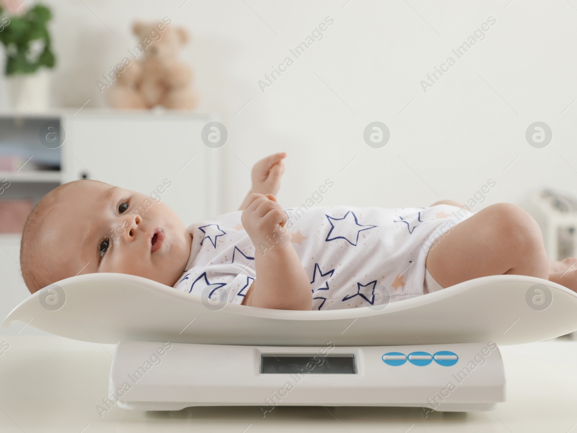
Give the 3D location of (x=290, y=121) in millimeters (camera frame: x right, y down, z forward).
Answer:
(12, -468, 2477)

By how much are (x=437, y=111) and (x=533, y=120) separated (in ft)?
1.49

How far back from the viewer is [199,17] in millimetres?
2489

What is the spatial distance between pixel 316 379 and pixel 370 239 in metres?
0.30

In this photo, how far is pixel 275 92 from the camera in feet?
8.15

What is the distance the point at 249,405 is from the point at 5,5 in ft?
7.92

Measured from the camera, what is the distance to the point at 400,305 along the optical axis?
509mm

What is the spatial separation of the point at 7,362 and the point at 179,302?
1.31ft

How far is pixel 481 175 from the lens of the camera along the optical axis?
93.9 inches

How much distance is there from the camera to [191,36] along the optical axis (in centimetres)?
249

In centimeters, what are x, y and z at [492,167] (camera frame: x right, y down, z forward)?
(97, -23, 238)

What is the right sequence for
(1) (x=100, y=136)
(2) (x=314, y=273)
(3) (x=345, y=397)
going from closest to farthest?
1. (3) (x=345, y=397)
2. (2) (x=314, y=273)
3. (1) (x=100, y=136)

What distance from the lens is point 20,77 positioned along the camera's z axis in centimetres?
235

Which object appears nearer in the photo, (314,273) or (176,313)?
(176,313)

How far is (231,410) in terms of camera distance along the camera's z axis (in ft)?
1.86

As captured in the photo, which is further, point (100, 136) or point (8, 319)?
point (100, 136)

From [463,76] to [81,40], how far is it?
1.91 m

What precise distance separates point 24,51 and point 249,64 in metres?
1.03

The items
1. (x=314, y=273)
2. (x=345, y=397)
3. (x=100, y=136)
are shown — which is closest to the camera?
(x=345, y=397)

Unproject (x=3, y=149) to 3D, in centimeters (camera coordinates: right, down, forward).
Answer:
(-129, -30, 230)

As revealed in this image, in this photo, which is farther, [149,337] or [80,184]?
[80,184]

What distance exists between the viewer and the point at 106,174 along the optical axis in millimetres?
2188

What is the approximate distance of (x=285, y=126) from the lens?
97.8 inches
